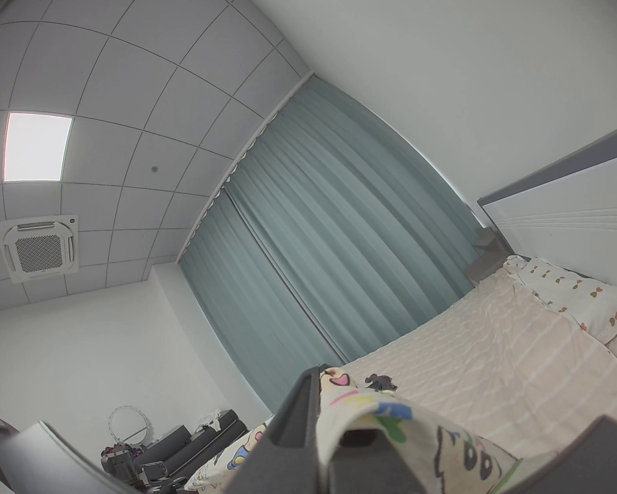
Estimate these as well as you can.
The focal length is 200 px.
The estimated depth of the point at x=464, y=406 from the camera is forty-three centimetres.
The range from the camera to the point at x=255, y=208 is two hundred twenty-five centimetres.
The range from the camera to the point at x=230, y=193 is two hundred forty-four centimetres.
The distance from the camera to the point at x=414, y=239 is one hundred fifty-three centimetres.
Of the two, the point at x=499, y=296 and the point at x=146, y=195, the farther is the point at x=146, y=195.
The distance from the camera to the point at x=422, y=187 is one hundred forty-nine centimetres.
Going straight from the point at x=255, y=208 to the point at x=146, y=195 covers one hundred twenty-three centimetres.
